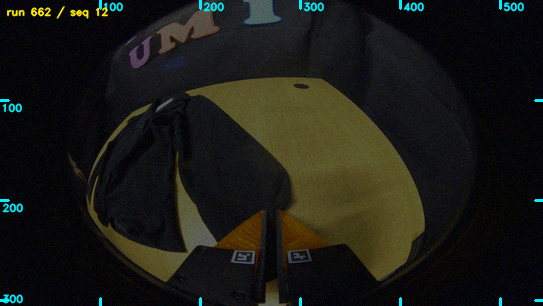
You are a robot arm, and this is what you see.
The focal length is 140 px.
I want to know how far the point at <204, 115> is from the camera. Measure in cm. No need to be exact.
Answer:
27 centimeters.
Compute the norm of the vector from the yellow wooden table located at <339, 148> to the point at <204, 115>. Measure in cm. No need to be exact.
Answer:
28 centimeters.
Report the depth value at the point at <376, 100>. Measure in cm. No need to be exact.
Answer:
50 centimeters.
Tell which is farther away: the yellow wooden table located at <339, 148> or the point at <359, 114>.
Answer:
The point at <359, 114>.
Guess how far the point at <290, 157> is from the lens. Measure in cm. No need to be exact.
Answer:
20 centimeters.
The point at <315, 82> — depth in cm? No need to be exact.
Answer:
43 centimeters.
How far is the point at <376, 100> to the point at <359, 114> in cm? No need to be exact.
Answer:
50 centimeters.
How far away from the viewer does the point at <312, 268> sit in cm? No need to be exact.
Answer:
5 centimeters.
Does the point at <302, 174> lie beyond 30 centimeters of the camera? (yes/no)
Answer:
No.
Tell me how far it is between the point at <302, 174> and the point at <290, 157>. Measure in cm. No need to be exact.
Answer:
4 centimeters.
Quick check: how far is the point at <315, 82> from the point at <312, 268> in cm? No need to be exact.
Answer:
59 centimeters.
